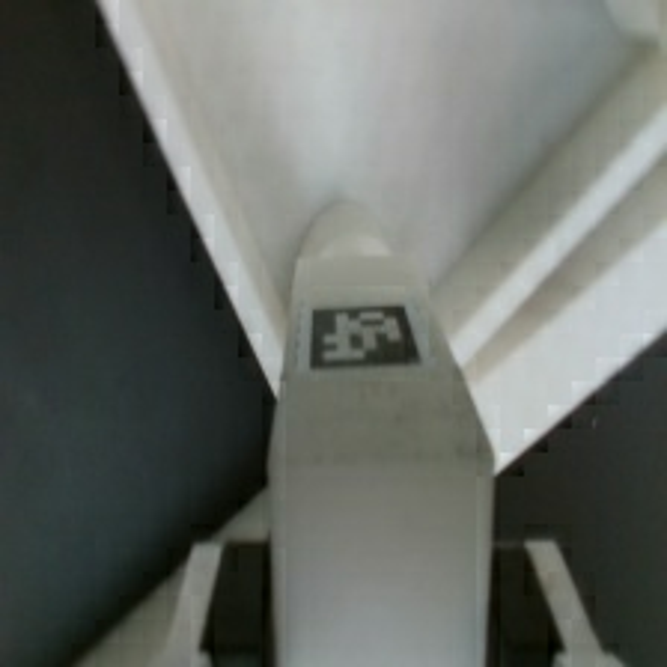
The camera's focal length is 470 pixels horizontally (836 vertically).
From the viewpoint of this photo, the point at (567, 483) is 19.2 cm away.
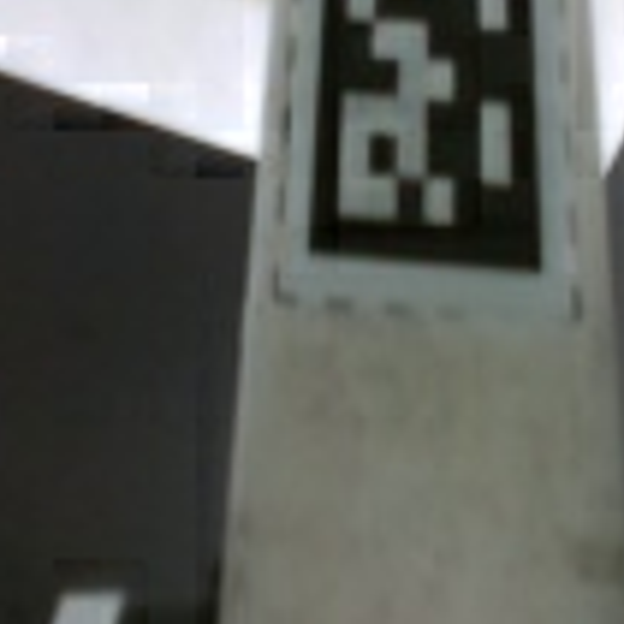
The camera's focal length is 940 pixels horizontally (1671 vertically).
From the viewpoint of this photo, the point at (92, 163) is 20.5 cm away.
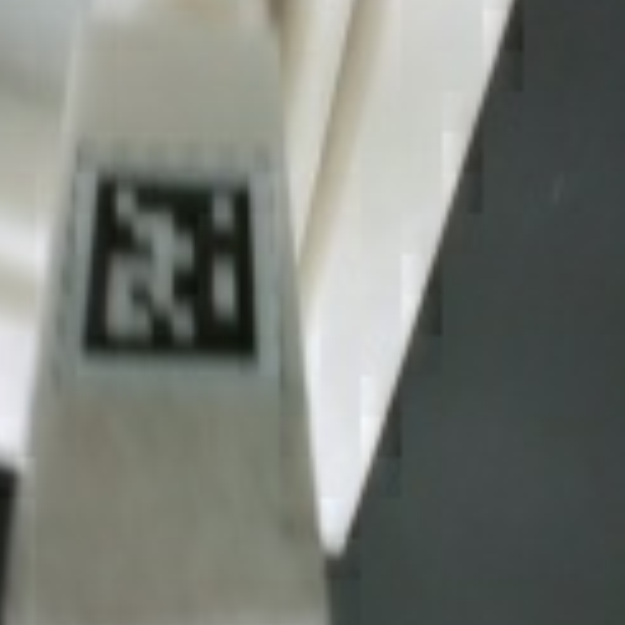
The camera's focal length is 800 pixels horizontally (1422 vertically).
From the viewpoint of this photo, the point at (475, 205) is 18.9 cm away.
